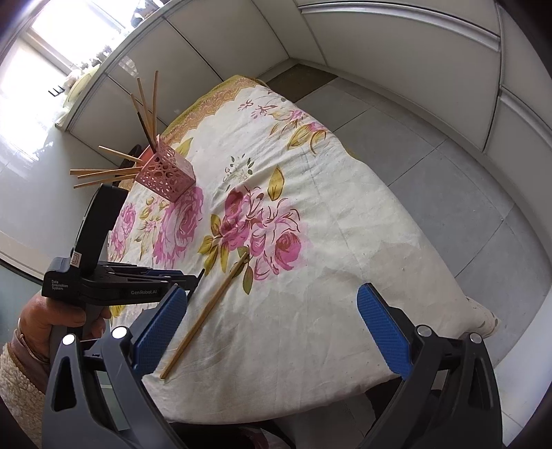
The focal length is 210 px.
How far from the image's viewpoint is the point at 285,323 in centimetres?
19.2

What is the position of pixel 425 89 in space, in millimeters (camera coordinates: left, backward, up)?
(-413, -368, 376)

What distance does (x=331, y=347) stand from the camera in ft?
0.525

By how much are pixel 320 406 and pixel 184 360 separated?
0.185 m

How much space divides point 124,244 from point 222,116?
15.86 inches

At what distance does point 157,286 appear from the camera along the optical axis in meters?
0.165

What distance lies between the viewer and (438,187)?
0.434 meters

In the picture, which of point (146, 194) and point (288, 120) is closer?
point (288, 120)

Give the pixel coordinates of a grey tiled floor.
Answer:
(465, 180)

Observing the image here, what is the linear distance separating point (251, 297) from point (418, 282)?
0.168 m

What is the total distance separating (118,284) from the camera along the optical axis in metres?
0.133

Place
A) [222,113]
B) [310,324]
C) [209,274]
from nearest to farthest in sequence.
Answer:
1. [310,324]
2. [209,274]
3. [222,113]

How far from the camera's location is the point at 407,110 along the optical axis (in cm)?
55.8

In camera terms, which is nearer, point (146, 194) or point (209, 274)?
point (209, 274)

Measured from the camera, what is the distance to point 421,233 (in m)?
0.160

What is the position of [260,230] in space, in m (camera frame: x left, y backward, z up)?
(0.014, -0.254, -0.002)

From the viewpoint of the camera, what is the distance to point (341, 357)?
0.499 feet

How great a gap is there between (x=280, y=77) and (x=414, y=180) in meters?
0.985
